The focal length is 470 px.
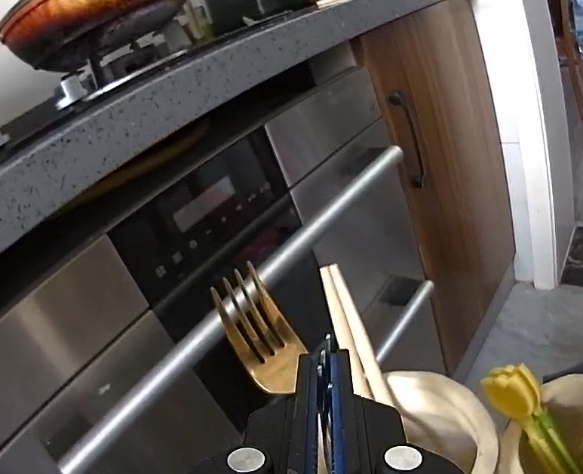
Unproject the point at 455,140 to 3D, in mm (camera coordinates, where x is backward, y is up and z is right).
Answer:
(-757, 169, 282)

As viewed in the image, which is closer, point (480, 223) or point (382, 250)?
point (382, 250)

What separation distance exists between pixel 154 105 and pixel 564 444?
1.103 ft

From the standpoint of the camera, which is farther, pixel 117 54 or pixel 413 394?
pixel 117 54

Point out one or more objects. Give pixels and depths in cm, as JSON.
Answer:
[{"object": "yellow-green utensil", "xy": [515, 386], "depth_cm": 17.8}]

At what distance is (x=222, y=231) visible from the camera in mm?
423

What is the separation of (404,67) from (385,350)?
1.291 feet

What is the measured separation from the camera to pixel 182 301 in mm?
394

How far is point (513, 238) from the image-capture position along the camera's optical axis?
1.051 m

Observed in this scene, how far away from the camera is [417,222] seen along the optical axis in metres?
0.674

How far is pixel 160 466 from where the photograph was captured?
37.8cm

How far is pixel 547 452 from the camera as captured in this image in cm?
17.2

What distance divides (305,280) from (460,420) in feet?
1.130

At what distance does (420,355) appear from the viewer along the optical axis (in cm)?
72.5

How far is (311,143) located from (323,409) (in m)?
0.419

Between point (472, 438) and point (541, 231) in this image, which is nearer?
point (472, 438)

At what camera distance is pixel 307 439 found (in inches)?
3.34

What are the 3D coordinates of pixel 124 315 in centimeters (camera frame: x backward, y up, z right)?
(-35.1, -6.2, -13.5)
